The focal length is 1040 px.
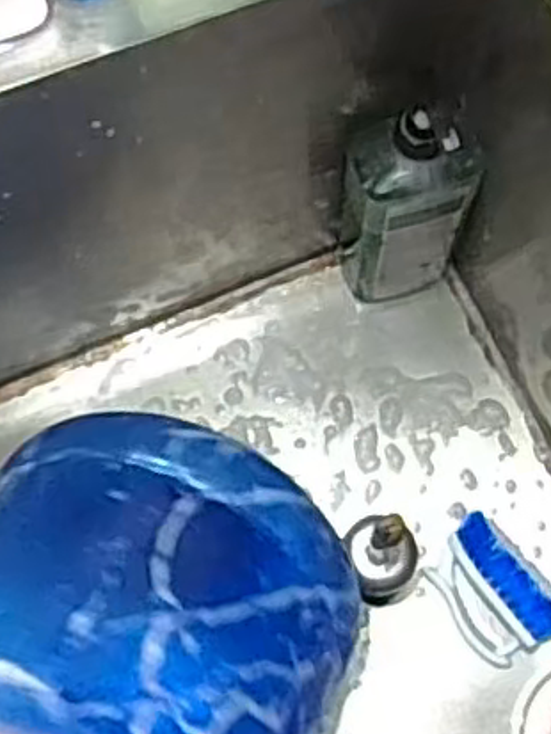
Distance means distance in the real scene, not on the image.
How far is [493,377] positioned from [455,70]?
11.63 inches

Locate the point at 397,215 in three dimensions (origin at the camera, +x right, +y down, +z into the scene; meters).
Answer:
(0.086, -0.106, 0.719)

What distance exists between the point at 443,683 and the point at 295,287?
13.19 inches

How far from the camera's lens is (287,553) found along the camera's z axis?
2.034 feet

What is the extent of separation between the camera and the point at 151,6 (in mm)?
538

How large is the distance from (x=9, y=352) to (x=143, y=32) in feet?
1.402

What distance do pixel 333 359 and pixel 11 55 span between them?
1.368 feet

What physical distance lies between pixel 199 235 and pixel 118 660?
456 millimetres

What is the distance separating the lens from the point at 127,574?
56.3 cm

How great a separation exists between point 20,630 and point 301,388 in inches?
15.04

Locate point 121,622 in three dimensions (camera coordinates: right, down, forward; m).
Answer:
(-0.076, 0.126, 0.543)

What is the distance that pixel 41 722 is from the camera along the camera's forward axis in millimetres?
496

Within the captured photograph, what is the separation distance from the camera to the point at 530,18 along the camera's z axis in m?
0.598

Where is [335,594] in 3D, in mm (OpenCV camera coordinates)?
(37, 135, 641)

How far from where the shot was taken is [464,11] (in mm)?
630

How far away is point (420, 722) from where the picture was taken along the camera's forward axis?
795 mm

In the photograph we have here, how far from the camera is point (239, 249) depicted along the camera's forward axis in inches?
35.27

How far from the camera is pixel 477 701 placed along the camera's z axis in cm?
79.4
